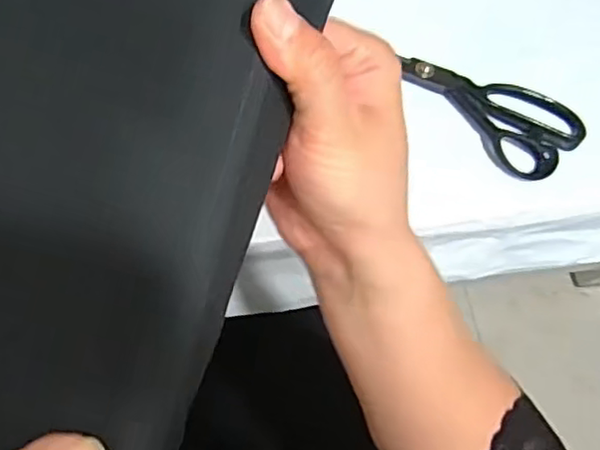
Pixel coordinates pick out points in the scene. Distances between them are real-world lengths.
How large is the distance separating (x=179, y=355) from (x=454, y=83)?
402mm

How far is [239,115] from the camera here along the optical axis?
0.215 m

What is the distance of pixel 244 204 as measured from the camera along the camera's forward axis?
22.8 centimetres

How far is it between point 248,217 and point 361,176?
0.049 metres

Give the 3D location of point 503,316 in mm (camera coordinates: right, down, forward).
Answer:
(361, 156, 1264)

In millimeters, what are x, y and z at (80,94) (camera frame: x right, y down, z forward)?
(-107, -63, 276)

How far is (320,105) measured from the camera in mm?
224

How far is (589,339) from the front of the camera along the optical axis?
1.273m

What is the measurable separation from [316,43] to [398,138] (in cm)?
6.7

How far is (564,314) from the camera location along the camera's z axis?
1.279 meters

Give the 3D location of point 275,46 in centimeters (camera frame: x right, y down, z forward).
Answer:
(-0.9, -6.4, 21.0)

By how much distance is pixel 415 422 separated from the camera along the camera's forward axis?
1.105 feet

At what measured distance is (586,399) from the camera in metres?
1.196

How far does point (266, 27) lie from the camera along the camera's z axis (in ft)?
0.680

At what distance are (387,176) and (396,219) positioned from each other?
2.3 cm

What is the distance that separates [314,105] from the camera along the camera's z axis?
22.4 centimetres

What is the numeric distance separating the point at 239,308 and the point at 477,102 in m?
0.266
